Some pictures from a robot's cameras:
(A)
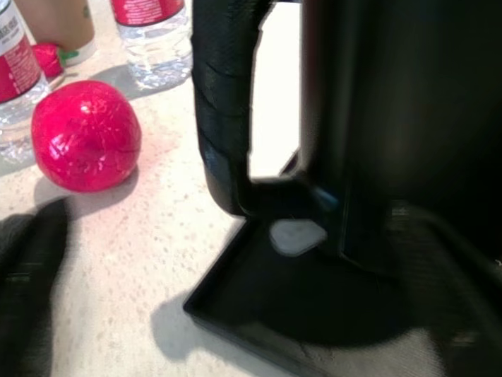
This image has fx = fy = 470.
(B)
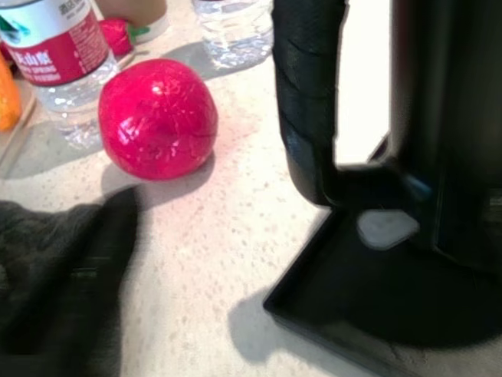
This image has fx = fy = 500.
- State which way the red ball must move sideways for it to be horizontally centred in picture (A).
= right
